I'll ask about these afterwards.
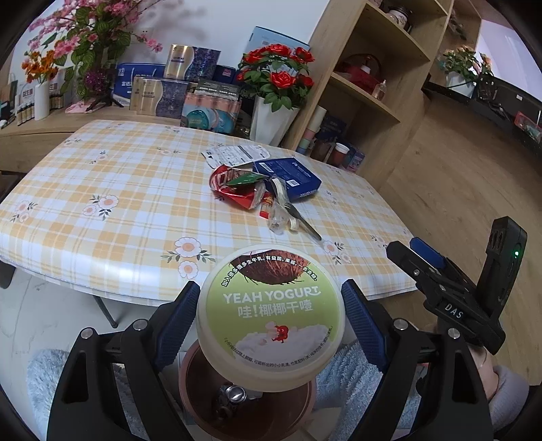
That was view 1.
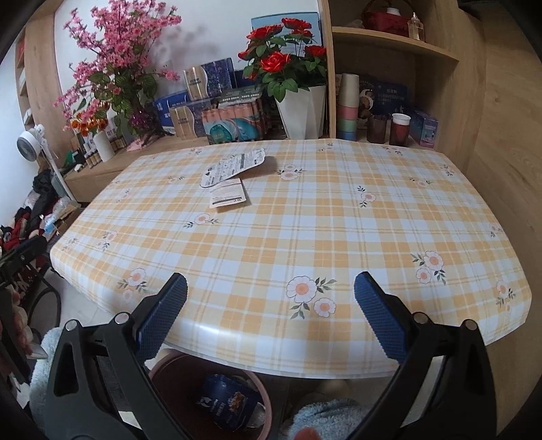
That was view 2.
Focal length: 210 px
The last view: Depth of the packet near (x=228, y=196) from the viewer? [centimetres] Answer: 39.6 cm
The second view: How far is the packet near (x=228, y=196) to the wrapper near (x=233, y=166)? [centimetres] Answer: 11.5 cm
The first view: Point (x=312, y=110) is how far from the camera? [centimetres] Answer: 66.2 cm
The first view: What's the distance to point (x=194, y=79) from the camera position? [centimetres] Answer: 66.9 cm
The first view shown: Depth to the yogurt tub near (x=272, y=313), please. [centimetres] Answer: 10.0 cm
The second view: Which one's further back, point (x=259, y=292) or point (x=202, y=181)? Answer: Point (x=202, y=181)
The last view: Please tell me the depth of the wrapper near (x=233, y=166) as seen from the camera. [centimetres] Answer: 47.8 cm
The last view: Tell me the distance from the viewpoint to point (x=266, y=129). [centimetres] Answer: 72.0 cm
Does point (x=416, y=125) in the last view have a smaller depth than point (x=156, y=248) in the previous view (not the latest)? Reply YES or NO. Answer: NO
